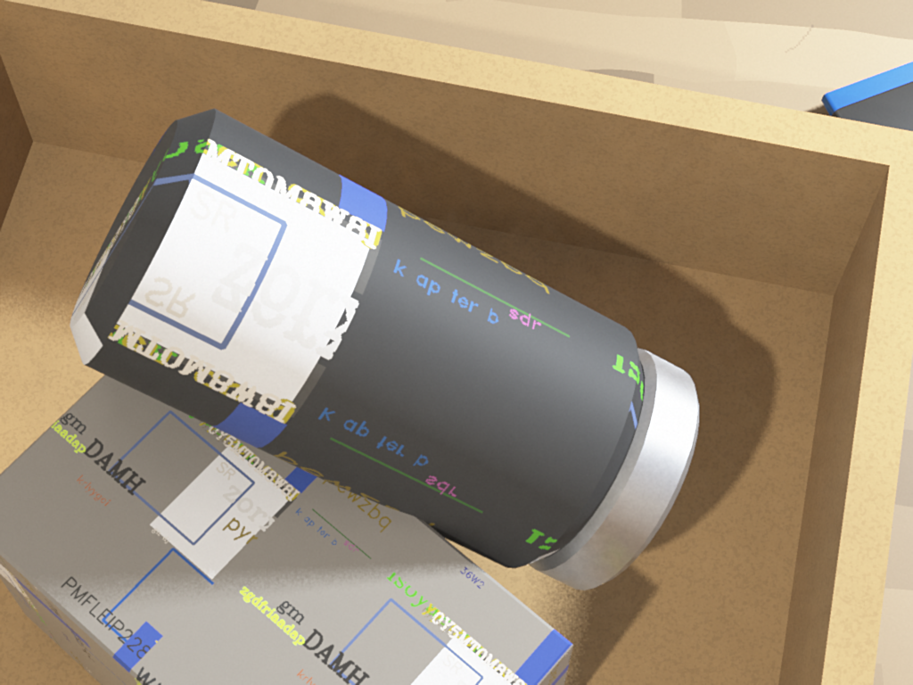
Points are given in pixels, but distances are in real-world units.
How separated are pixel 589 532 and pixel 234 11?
16.9 centimetres

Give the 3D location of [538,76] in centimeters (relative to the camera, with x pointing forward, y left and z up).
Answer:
(46.8, -2.1, 6.8)

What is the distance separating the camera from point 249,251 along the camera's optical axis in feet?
1.235

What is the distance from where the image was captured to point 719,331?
0.517m

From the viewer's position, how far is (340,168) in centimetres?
51.7

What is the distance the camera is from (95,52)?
490mm

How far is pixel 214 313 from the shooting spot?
14.81 inches

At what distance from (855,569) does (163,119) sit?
0.754 feet

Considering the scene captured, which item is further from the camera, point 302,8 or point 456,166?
point 302,8

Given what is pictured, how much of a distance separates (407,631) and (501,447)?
0.046 meters

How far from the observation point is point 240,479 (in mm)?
414

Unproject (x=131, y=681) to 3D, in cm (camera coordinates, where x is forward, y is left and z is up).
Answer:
(40.8, 7.2, -7.5)

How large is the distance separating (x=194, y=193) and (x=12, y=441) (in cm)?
15.5

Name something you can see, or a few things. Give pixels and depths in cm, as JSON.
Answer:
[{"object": "jar", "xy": [384, 355], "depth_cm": 38.5}]

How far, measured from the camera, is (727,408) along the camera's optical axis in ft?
1.664

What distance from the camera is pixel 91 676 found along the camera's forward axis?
47.3 cm

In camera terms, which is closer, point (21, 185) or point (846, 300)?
point (846, 300)
